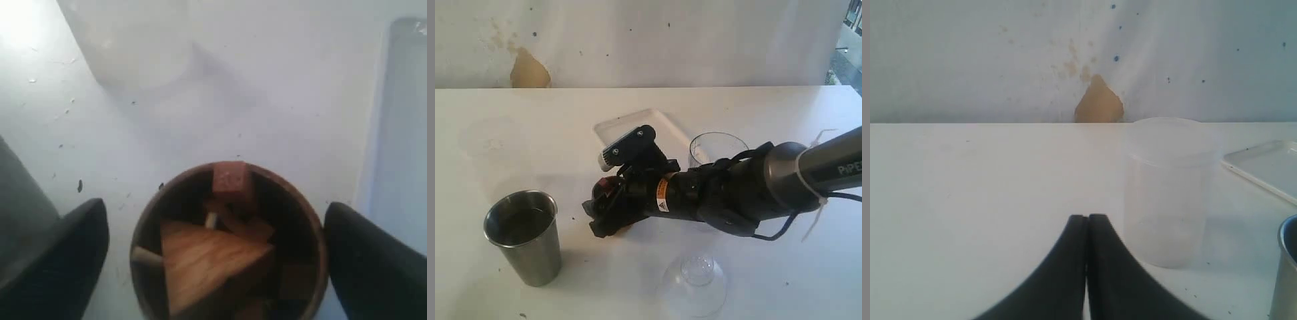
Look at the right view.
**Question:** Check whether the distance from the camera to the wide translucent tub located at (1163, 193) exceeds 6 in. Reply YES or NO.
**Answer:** YES

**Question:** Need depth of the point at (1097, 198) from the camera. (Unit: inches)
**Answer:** 16 in

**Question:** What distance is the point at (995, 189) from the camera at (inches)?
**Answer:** 17 in

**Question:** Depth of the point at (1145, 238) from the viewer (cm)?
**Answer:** 31 cm

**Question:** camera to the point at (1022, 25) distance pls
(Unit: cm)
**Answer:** 55 cm

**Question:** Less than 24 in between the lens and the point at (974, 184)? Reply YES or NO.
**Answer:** YES

